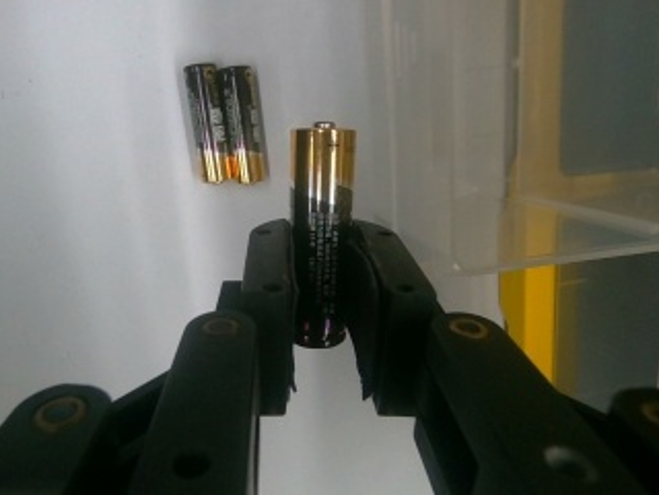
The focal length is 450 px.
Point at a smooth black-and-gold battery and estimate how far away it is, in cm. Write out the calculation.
Location: (200, 73)
Edges: (199, 65), (217, 182)
Span in pixels = sqrt((217 - 199)^2 + (182 - 65)^2) = 118 px
Actual span: about 4.8 cm
Depth = focal length * actual span / span in pixels = 450 * 4.8 / 118 = 18.3 cm
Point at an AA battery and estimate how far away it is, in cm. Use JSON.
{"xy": [322, 145], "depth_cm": 8.5}
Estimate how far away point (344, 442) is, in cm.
25.0
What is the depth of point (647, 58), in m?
0.150
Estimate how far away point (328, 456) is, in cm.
25.2
